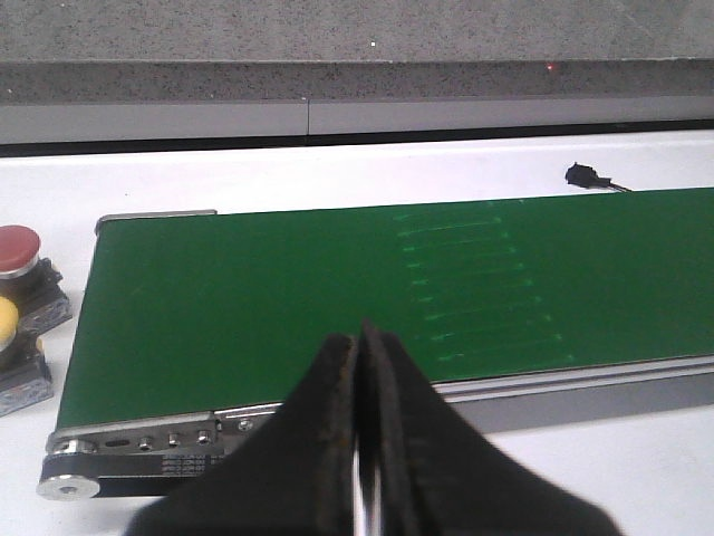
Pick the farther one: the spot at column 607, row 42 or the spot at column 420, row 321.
spot at column 607, row 42
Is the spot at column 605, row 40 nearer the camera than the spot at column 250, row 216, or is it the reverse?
spot at column 250, row 216
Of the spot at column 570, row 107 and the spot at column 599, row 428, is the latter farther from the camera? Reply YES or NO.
NO.
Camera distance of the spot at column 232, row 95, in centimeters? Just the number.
50.5
